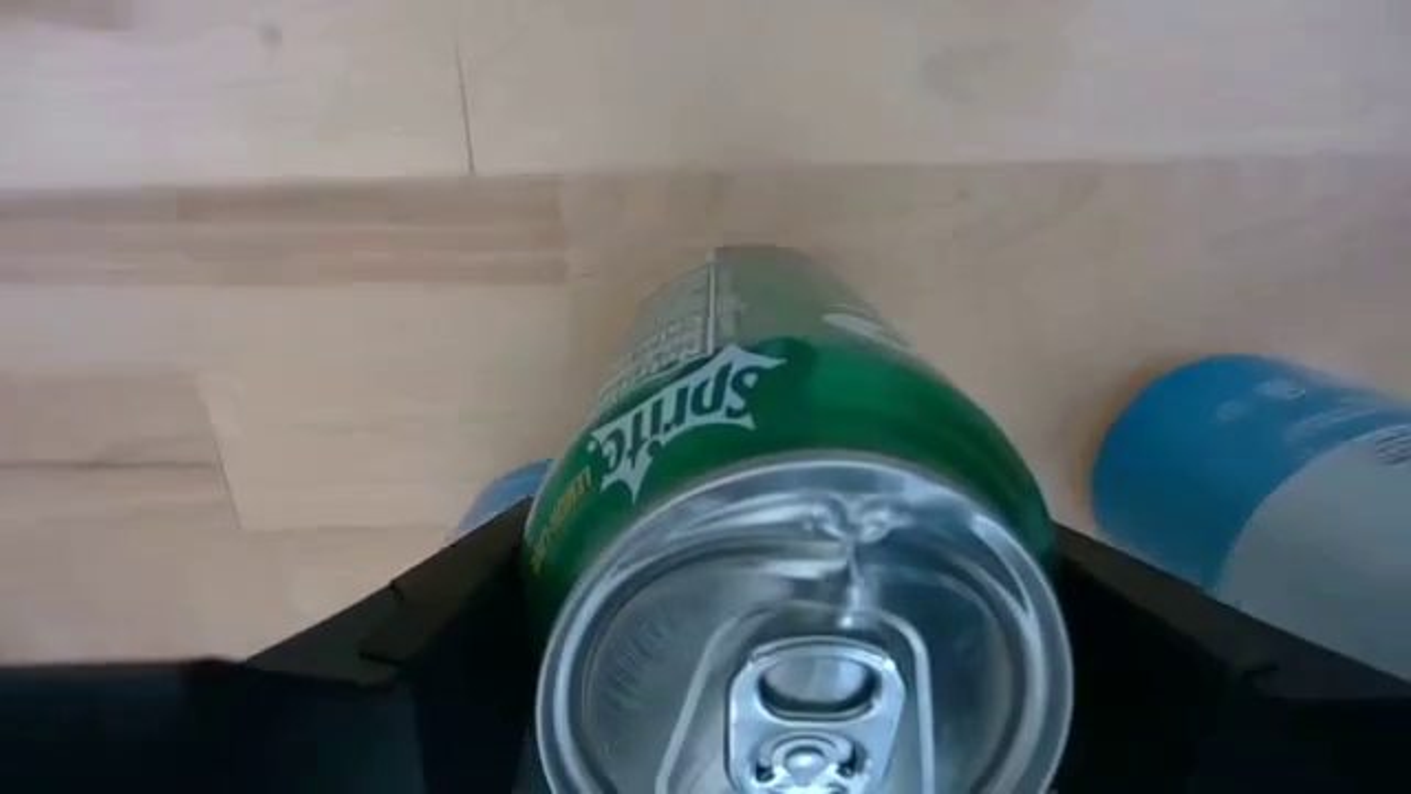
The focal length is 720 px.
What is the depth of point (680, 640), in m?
0.07
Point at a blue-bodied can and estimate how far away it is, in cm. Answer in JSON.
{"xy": [1251, 470], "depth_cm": 14.3}
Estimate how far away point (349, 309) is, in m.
0.19
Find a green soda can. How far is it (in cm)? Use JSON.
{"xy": [790, 530], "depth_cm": 7.2}
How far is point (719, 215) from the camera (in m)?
0.18
